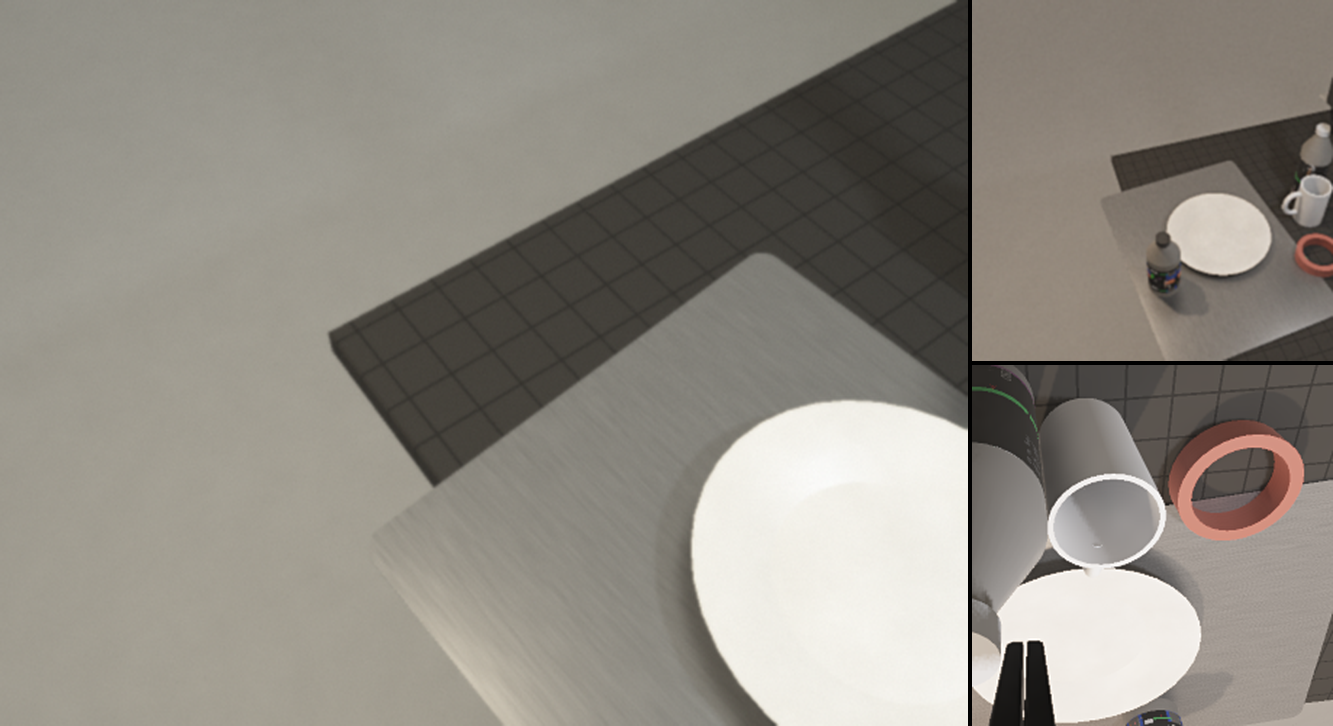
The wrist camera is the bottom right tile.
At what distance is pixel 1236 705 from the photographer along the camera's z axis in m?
0.616

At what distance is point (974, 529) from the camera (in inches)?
6.10

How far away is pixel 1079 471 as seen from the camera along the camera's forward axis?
0.235 metres

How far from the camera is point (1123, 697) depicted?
20.72 inches

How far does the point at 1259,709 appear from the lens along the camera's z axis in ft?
2.081

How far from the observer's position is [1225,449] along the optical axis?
332 millimetres
